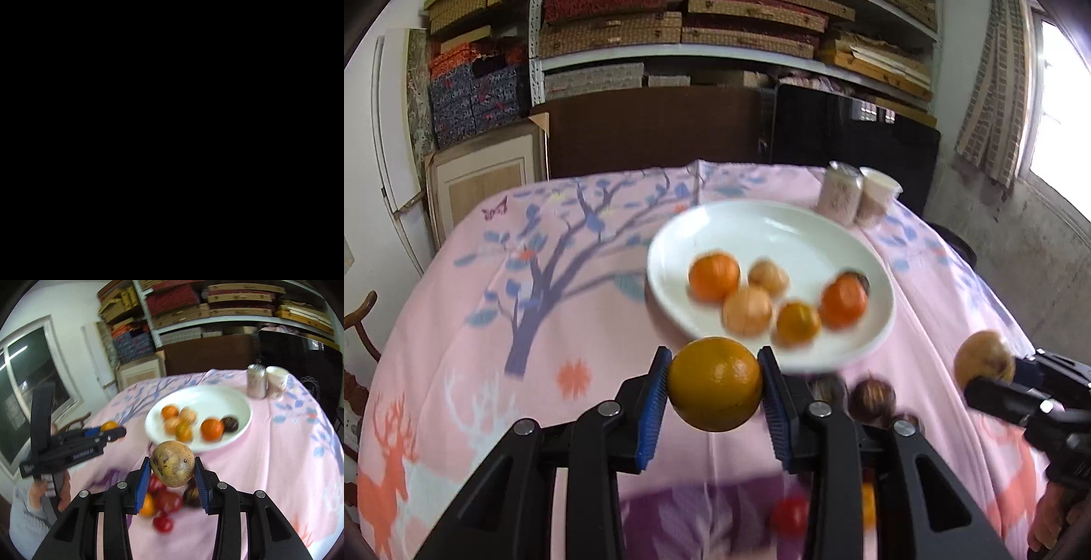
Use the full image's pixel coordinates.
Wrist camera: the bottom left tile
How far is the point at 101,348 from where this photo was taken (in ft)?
3.867

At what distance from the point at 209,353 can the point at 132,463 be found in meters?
1.065

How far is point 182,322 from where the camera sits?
887 millimetres

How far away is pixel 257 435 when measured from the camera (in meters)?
0.238

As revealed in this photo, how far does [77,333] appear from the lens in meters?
0.860

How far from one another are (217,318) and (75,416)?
1608 millimetres

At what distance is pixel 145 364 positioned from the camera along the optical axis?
121.7 centimetres

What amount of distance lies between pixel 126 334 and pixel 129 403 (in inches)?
47.95

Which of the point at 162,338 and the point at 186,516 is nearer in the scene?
the point at 186,516

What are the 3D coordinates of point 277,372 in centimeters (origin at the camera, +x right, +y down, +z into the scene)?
(30.2, -15.7, 26.8)

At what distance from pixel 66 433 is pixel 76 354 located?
1.365m

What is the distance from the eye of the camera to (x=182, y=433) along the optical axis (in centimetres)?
25.7

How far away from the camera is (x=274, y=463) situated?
0.175 m

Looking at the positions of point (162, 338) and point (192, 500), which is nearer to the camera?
point (192, 500)

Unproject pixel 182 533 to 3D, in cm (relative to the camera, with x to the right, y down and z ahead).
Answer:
(1.3, 15.2, 14.4)

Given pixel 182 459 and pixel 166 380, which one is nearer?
pixel 182 459

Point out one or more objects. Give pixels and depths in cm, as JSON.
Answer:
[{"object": "plate", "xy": [241, 403], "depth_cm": 29.9}, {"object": "speckled fruit", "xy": [172, 464], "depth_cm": 10.9}]

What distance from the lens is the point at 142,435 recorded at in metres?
0.341
